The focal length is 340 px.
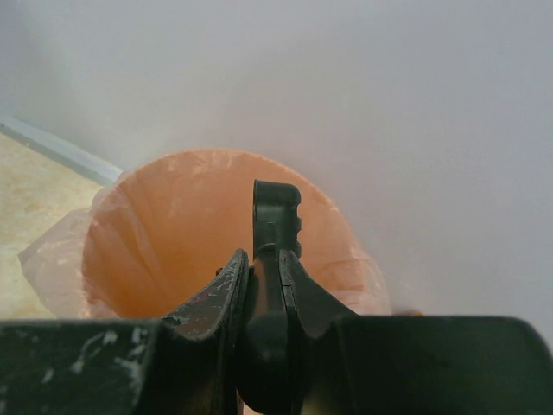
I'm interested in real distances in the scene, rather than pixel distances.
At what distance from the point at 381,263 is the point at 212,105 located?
324 millimetres

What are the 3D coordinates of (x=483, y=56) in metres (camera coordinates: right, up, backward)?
(0.173, 0.128, -0.279)

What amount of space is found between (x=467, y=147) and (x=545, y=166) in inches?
2.80

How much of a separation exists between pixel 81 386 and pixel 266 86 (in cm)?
37.2

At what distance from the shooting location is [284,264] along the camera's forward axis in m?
0.12

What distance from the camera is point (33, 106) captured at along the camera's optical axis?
540 mm

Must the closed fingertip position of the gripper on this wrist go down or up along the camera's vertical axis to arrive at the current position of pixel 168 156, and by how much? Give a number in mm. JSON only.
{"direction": "up", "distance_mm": 70}

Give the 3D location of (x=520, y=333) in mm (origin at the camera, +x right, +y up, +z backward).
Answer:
(25, -13, -34)

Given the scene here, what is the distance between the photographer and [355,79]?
0.33 m

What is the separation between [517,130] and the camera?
307 mm

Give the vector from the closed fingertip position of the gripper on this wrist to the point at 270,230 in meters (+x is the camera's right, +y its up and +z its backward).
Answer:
(0.001, 0.010, -0.031)

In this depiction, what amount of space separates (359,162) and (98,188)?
421 mm

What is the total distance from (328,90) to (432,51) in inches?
3.96

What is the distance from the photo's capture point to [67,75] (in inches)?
18.34

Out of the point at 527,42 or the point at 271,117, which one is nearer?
the point at 527,42

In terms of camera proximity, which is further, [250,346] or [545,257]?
[545,257]

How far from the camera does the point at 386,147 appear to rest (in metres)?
0.37

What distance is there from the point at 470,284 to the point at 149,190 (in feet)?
1.42

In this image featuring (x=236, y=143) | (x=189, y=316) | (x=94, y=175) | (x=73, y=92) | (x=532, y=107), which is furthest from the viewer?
(x=94, y=175)

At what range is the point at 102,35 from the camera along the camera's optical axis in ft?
1.31

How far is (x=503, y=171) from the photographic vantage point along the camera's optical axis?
33.9 cm

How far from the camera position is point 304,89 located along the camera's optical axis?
357 mm

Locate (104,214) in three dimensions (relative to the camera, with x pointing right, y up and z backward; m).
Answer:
(-0.136, -0.004, -0.266)

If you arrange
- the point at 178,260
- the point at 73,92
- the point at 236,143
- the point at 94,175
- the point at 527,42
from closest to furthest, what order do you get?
1. the point at 527,42
2. the point at 178,260
3. the point at 236,143
4. the point at 73,92
5. the point at 94,175

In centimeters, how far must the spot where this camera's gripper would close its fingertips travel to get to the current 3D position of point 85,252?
16.3

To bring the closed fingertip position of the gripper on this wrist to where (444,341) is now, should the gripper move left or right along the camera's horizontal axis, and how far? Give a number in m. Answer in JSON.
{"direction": "right", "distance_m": 0.020}

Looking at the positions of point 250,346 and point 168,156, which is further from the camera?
point 168,156
